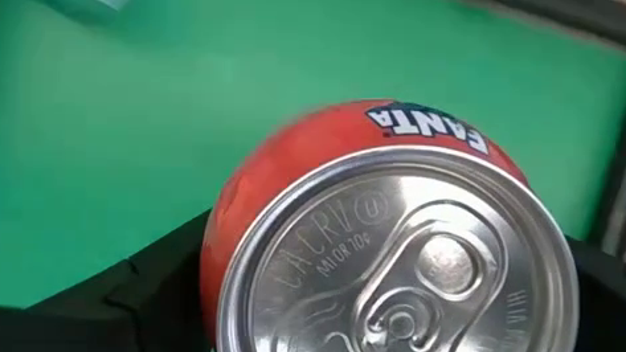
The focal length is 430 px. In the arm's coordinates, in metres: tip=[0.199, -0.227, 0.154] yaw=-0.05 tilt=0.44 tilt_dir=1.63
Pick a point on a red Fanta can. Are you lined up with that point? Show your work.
Red Fanta can: at (399, 242)
Where the gripper would land: (365, 226)
Gap right in the image: about 0.003 m
Gap up in the image: about 0.002 m
Image right, in the arm's axes = (cos(yaw), sin(yaw)) = (cos(-0.05), sin(-0.05)) = (0.999, -0.050)
Image up, in the arm's axes = (-sin(yaw), cos(yaw)) = (0.050, 0.999)
Move = gap right * image right + gap up * image up = 0.003 * (0.999, -0.050) + 0.002 * (0.050, 0.999) = (0.003, 0.002) m
Target = tip + move = (0.199, -0.227) + (0.003, 0.002) = (0.202, -0.225) m
Length of the move = sqrt(0.003^2 + 0.002^2) = 0.004 m
Lined up (within 0.02 m)? 0.004 < 0.02, so yes
